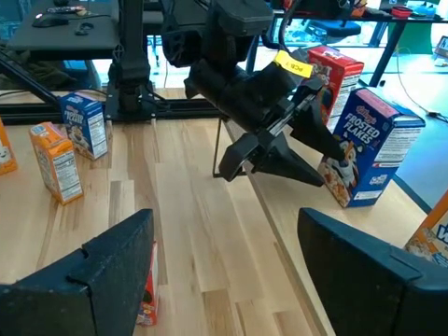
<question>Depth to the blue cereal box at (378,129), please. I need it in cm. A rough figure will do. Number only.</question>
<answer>31</answer>
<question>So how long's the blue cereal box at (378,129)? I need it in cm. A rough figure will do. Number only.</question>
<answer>13</answer>
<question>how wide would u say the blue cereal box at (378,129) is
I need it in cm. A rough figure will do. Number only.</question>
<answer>8</answer>
